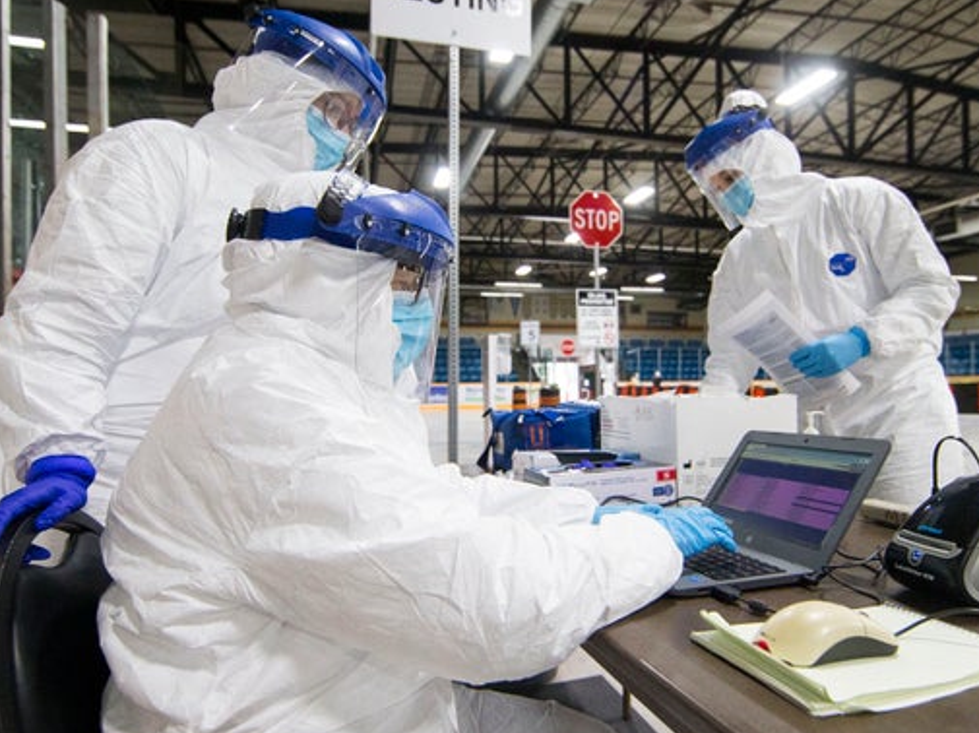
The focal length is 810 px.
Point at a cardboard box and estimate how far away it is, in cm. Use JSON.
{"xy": [691, 429], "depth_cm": 117.9}
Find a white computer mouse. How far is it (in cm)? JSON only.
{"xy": [822, 635], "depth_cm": 57.4}
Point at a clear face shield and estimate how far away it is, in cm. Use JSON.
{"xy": [326, 84], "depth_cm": 127.7}
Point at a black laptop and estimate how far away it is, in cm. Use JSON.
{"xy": [784, 509], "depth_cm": 88.4}
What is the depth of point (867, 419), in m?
1.390
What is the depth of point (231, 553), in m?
0.614
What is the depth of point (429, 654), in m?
0.606
